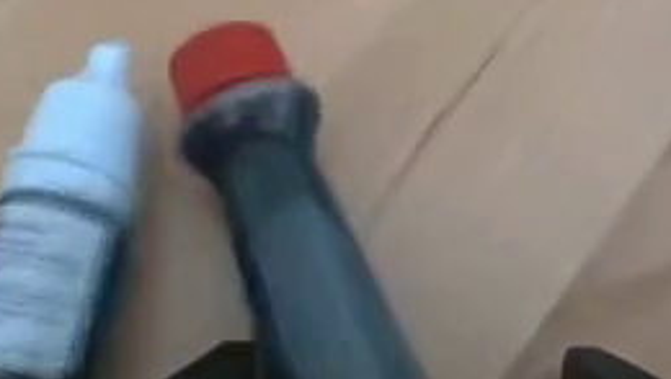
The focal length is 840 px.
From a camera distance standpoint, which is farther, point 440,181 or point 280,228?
point 440,181

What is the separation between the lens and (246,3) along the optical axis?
0.435 feet

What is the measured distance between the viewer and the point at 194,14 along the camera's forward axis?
0.13m

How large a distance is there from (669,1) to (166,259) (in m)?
0.09

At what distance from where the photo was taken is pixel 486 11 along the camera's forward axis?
133 millimetres

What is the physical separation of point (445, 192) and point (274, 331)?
37 mm

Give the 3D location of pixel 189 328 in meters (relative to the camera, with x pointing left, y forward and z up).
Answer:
(0.020, 0.113, -0.019)

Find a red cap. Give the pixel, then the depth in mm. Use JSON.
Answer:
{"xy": [228, 63], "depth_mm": 109}

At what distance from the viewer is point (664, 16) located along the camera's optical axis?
0.13 meters

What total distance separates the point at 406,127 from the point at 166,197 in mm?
36

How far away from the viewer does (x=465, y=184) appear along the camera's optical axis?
4.79 inches

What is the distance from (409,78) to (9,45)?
0.06 metres

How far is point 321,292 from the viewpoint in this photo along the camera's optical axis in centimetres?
9.7

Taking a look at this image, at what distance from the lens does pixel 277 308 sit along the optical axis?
9.7 cm

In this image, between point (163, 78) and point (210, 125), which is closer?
point (210, 125)

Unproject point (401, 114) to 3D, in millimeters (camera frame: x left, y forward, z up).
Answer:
(-10, 126, 11)

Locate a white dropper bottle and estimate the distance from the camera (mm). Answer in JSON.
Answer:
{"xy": [45, 253], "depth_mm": 96}

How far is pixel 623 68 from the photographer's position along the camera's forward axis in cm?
12.9

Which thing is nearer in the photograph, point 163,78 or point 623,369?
point 623,369
